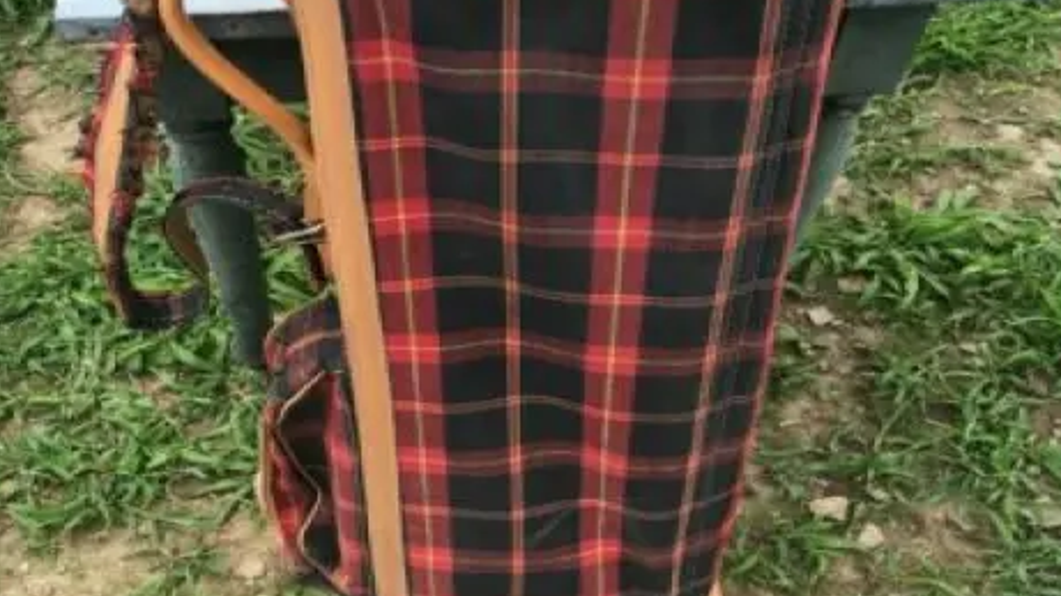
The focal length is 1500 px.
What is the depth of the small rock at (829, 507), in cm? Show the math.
Edges: (808, 507), (850, 507)
Real size ≈ 4.9 cm
Apparent size = 850 - 808 = 42 px
Distance = focal length * real size / apparent size = 1500 * 4.9 / 42 = 175.0 cm
